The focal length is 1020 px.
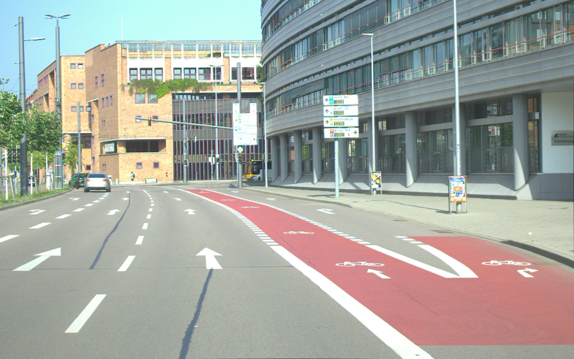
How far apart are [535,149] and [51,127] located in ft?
103

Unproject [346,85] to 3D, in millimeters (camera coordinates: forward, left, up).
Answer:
(63827, -3807, 5574)

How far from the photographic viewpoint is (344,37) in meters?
63.5

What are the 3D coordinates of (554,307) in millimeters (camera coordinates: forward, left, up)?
(11622, -3055, -1479)

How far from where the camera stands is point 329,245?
21.6m

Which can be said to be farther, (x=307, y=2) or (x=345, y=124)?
(x=307, y=2)

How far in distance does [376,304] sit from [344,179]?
5476 cm

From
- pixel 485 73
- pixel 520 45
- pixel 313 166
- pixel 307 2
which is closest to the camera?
pixel 520 45

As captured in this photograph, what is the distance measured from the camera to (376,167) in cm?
6230

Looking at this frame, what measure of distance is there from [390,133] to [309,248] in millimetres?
38676

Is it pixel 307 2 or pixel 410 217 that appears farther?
pixel 307 2

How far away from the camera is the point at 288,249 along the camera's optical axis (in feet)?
66.9

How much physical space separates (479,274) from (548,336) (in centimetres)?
579

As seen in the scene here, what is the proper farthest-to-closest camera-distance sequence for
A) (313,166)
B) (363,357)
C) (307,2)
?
(313,166)
(307,2)
(363,357)

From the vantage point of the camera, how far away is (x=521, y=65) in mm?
40736

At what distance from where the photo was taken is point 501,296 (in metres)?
12.7

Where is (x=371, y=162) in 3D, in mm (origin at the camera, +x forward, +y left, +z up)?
(62621, -5277, 781)

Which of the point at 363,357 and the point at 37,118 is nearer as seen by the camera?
the point at 363,357

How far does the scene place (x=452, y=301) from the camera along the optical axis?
12107 millimetres

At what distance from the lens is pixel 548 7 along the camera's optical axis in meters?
38.6

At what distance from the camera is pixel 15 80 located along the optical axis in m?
50.8

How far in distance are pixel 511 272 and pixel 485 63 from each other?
29704mm

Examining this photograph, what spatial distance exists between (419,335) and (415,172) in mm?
43935
